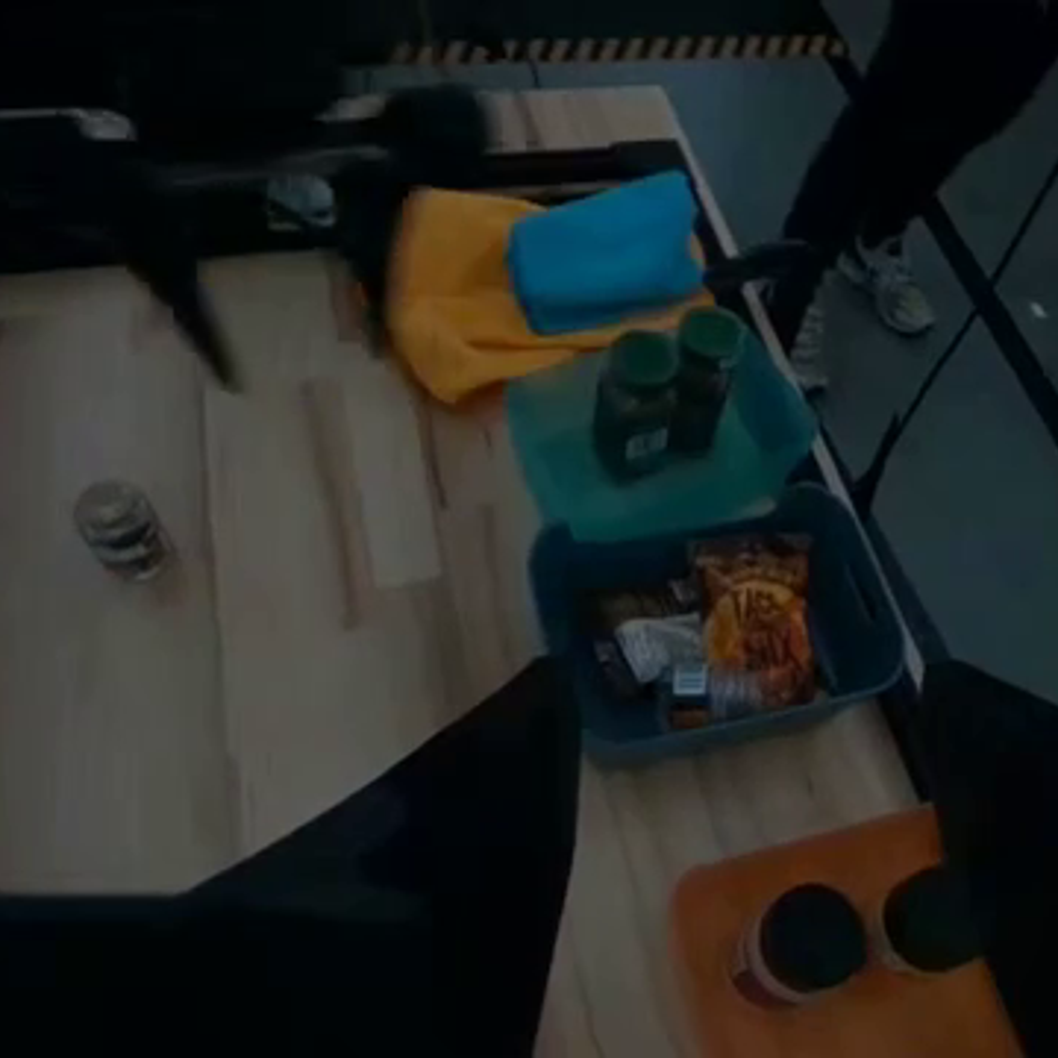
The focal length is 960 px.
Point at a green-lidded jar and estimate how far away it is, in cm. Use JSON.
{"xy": [645, 354], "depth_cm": 61.3}
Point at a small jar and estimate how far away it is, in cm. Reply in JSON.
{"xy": [800, 953], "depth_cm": 42.4}
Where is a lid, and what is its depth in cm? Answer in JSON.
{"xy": [933, 927], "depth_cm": 44.0}
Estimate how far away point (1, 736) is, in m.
0.520
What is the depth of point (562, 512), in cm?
63.6
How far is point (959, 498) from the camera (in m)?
1.813
